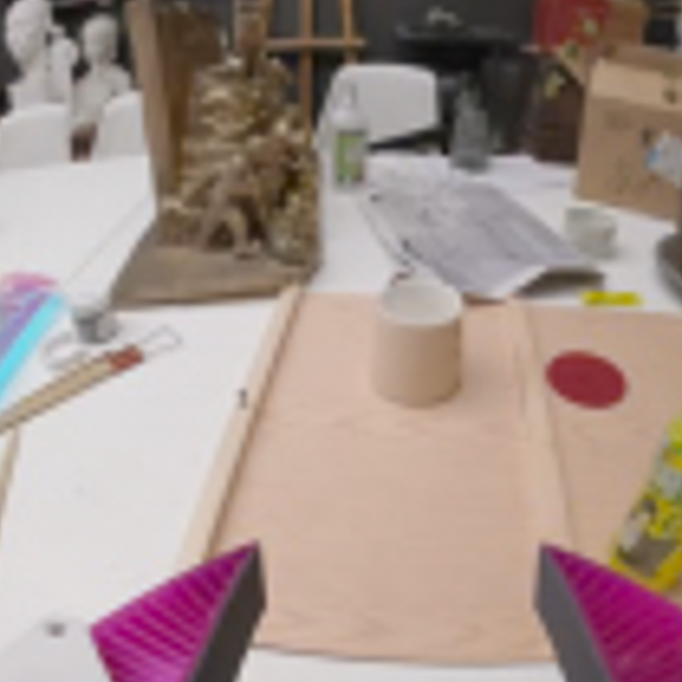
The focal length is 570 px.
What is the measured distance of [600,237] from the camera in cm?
78.6

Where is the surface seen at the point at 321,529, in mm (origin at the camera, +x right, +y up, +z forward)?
(-18, -149, 435)

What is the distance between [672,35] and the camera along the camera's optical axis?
2.134m

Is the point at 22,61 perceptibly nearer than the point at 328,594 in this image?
No

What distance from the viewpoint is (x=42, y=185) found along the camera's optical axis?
121.3 cm

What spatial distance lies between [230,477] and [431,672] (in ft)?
0.745

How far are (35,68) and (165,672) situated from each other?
2764mm

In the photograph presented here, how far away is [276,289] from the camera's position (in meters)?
0.717

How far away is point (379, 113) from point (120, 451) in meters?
1.688

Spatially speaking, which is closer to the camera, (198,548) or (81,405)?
(198,548)

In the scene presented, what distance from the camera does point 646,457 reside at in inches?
18.66

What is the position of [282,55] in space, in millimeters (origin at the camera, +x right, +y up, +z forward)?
(-303, 1338, 2429)

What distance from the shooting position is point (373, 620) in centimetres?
36.6

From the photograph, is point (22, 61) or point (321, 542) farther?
point (22, 61)

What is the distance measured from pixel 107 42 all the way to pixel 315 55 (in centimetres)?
101.0

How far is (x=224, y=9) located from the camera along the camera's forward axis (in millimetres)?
2313

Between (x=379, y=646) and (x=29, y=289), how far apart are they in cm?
66.4

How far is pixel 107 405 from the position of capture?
56.3 centimetres

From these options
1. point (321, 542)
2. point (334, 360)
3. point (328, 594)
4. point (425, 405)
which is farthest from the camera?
point (334, 360)

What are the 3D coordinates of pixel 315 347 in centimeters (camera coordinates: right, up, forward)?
(-2.9, -0.7, 63.4)

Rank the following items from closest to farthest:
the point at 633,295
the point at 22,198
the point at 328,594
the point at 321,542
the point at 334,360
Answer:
1. the point at 328,594
2. the point at 321,542
3. the point at 334,360
4. the point at 633,295
5. the point at 22,198

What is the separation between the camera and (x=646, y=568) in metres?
0.337

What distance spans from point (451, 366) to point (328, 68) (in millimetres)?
2323
